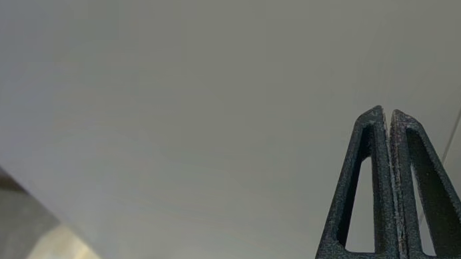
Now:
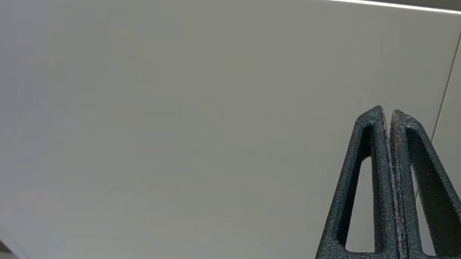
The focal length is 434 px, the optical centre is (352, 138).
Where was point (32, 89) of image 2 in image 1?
[43, 58]
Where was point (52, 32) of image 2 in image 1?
[57, 1]
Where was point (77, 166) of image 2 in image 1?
[95, 133]
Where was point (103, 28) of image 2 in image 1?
out of view
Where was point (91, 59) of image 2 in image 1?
[99, 30]
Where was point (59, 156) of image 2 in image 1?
[76, 122]
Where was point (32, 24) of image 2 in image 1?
out of view
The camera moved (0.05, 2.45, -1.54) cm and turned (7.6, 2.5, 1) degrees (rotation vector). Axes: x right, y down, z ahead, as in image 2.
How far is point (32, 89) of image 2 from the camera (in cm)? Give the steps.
In image 1: (43, 58)
Lens distortion: too large to triangulate
Depth ≈ 34.1 cm
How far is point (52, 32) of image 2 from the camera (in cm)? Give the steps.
In image 1: (57, 1)
Lens distortion: small
With the camera's turn undone = (57, 1) rotated by (-7.6, -2.5, -1) degrees = (37, 64)
Parallax in y = 64 − 32 = 32 px
Pixels from centre = 64 − 138 = -74 px
Depth = (focal length × move down − pixels from centre × move ahead) / parallax = (434 × 2.45 − (-74) × (-1.54)) / 32 = (1063.3 − 113.96) / 32 = 949.34 / 32 = 29.7 cm
